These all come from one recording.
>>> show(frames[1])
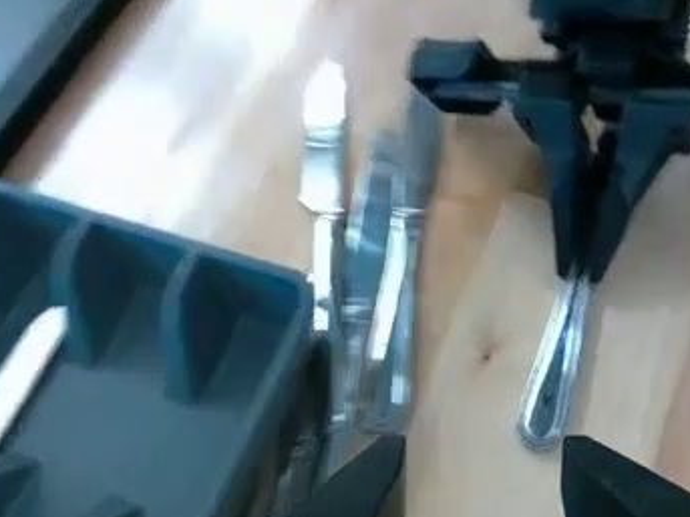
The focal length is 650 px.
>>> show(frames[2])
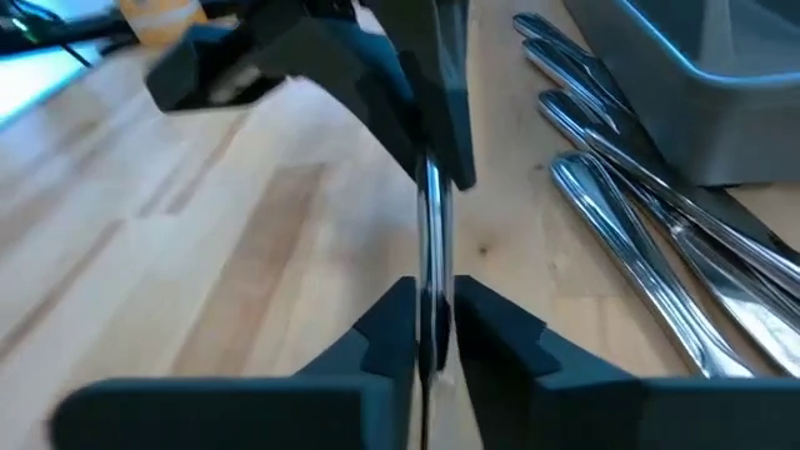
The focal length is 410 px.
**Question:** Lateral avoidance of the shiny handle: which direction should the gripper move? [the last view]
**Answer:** left

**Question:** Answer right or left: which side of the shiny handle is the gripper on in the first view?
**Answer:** left

